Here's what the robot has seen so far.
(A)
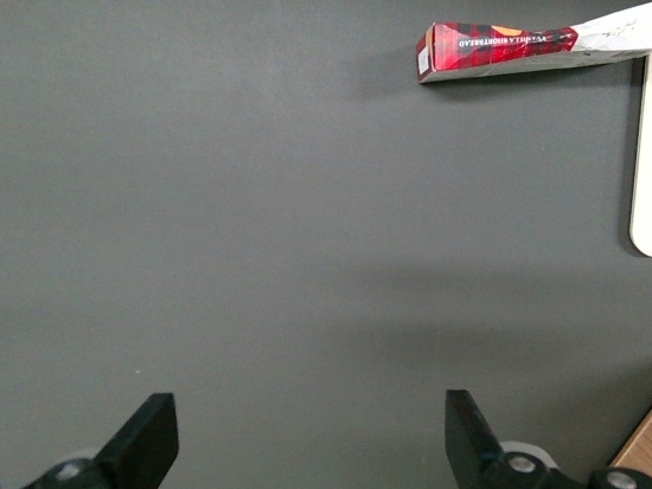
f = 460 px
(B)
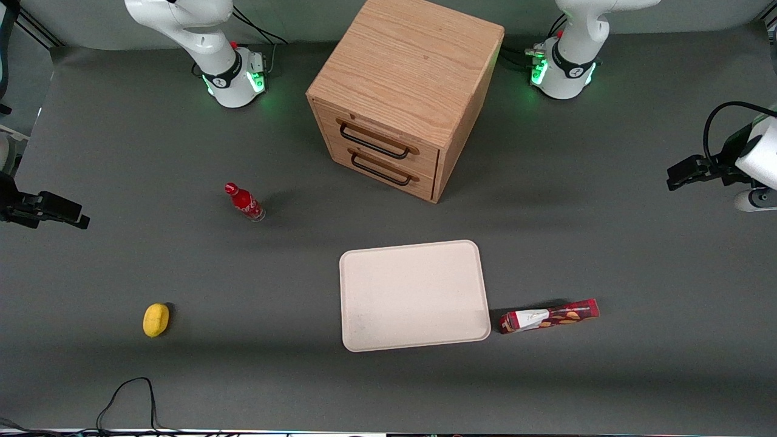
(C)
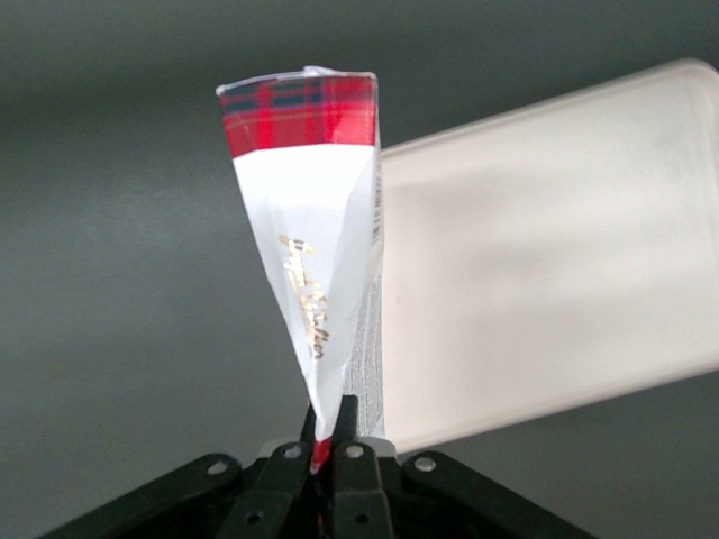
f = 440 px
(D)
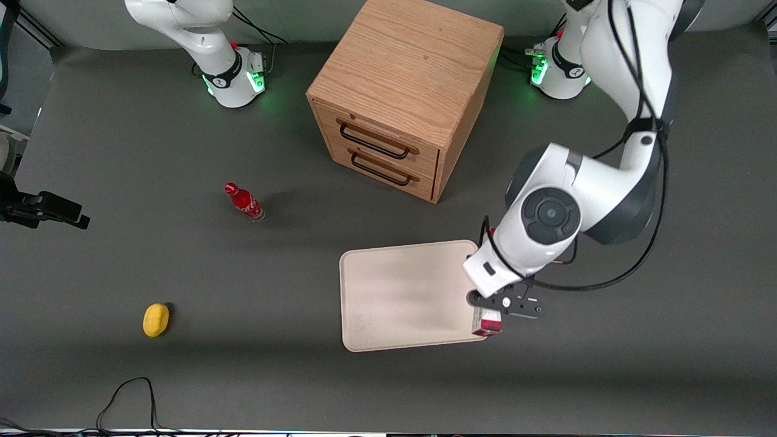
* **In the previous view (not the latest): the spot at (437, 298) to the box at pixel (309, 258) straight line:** 28.6 cm
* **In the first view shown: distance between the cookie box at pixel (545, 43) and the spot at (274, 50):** 27.6 cm
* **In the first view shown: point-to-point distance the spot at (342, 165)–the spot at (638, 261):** 36.1 cm
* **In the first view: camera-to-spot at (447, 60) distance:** 40.0 cm
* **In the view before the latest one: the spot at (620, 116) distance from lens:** 37.1 cm
